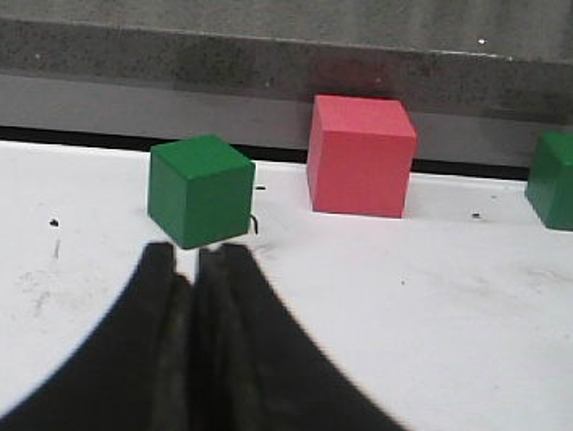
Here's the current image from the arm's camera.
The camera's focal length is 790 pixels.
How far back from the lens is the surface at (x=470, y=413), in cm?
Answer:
about 39.2 centimetres
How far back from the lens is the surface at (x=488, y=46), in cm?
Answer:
about 57.8 centimetres
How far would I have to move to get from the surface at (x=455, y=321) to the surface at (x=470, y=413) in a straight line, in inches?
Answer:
about 2.7 inches
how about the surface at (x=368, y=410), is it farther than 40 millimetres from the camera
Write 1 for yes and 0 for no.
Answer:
1
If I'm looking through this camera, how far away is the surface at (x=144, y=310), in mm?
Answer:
about 95 millimetres
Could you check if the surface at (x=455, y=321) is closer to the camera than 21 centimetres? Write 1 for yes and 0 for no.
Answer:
0
